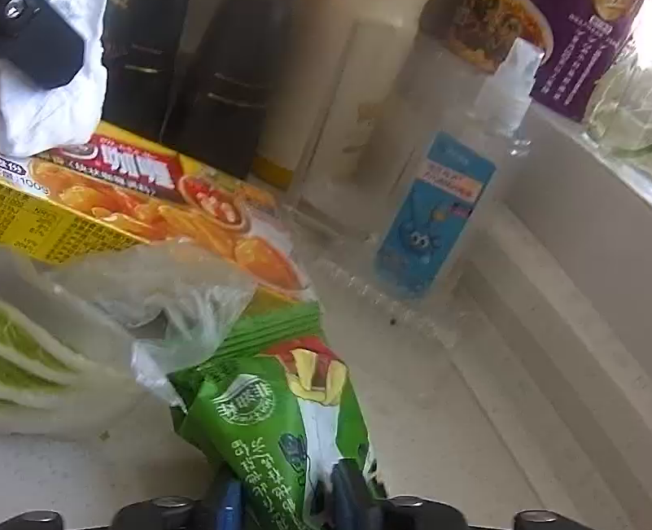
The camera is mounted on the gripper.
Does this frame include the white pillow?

no

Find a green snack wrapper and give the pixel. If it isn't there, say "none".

x=283, y=418

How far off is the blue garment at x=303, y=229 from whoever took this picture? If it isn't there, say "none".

none

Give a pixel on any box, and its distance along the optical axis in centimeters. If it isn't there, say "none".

x=65, y=206, 14.3 cm

